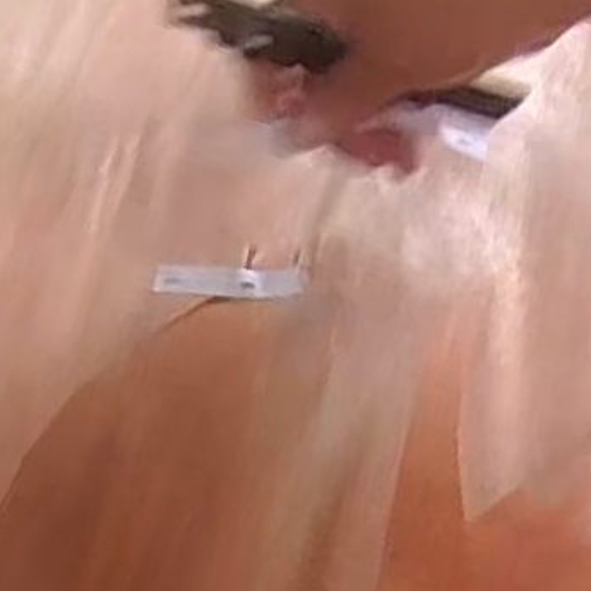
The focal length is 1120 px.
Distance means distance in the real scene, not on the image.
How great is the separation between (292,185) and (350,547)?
0.16m

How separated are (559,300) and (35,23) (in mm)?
283

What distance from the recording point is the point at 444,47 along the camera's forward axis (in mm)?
386

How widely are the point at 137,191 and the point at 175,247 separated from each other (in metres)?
0.03

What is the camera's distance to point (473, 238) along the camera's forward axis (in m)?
0.50

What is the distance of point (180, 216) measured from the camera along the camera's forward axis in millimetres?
493

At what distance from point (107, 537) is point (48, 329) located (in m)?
0.09

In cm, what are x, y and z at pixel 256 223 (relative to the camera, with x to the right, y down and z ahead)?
(-1.7, -3.2, 49.2)

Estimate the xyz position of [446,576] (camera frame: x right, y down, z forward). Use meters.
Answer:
(0.052, 0.097, 0.393)

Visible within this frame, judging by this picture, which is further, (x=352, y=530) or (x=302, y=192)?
(x=302, y=192)

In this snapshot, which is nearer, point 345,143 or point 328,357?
point 345,143

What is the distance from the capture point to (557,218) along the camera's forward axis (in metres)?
0.51

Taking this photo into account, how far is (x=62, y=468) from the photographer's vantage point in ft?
1.43

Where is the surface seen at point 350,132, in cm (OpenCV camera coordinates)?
(2.0, -5.9, 40.8)

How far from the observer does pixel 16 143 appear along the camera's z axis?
20.00 inches

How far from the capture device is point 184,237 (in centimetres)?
48.9

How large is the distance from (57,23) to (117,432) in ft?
0.72

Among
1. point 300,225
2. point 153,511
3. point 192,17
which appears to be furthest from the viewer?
point 300,225

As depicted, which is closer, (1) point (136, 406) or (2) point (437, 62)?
(2) point (437, 62)

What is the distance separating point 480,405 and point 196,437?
0.12m

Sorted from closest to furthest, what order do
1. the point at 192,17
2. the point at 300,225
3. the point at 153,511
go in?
the point at 192,17 < the point at 153,511 < the point at 300,225

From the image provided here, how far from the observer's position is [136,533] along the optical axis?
0.43 metres

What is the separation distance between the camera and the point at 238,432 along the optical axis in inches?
17.98
